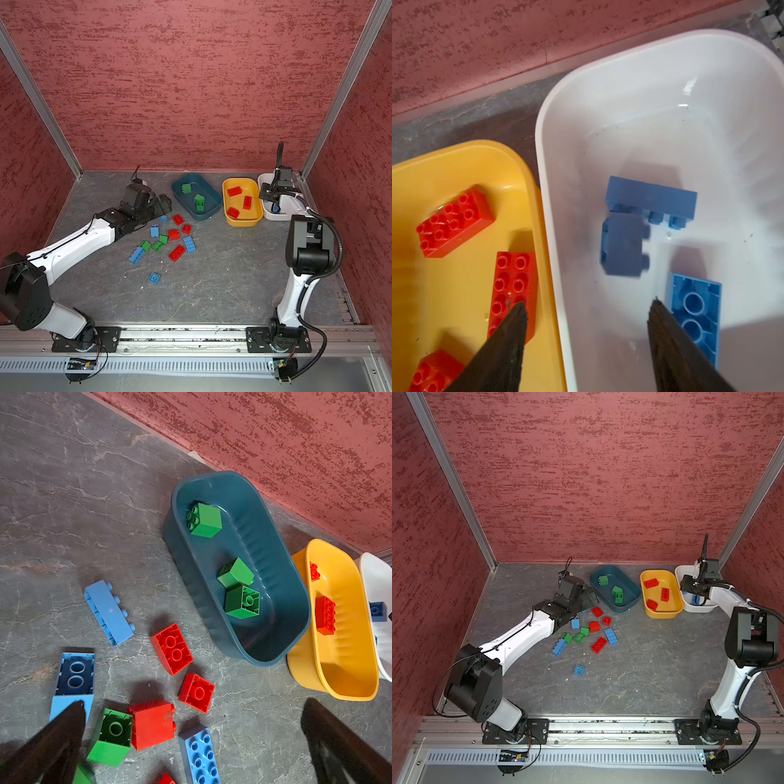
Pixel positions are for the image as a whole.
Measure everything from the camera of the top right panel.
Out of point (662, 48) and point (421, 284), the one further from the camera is point (421, 284).
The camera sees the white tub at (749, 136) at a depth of 0.170 m.
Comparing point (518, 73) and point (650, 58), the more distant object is point (518, 73).
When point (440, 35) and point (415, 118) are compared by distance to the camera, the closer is point (440, 35).
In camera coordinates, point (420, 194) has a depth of 0.198 m.
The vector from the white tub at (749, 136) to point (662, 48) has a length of 0.091 m.
